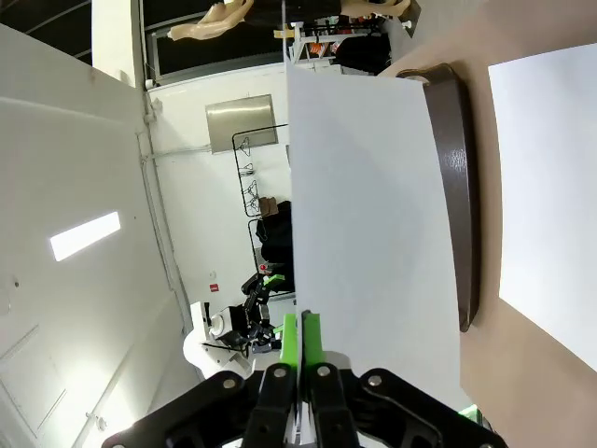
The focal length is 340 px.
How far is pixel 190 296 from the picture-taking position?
4.57 m

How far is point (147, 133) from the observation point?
155.16 inches

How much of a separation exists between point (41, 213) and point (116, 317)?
121.8 centimetres

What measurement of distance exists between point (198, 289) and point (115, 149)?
7.431ft

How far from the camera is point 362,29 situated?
8.137ft

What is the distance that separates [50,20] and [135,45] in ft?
5.58

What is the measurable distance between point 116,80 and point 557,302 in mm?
4115

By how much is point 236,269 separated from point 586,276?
174.46 inches

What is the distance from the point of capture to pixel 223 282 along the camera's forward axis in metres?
4.54

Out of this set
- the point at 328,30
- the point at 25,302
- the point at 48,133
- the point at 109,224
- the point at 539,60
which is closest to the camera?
the point at 539,60

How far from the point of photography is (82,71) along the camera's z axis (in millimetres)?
2401

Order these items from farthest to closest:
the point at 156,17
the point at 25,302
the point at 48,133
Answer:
the point at 156,17
the point at 48,133
the point at 25,302

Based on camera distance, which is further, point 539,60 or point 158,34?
point 158,34

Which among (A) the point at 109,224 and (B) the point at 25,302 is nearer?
(B) the point at 25,302

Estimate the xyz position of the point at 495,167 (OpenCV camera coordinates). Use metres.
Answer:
(0.240, -0.082, 0.361)

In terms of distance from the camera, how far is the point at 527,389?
13.23 inches

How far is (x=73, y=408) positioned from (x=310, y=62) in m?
4.33

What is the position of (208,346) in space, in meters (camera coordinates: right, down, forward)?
(-0.178, 0.216, 0.609)

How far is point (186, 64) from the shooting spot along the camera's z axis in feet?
12.83

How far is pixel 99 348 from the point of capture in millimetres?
2249

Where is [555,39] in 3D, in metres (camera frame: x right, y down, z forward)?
(0.233, -0.178, 0.205)

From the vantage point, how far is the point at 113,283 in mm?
2727

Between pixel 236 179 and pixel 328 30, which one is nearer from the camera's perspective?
pixel 328 30
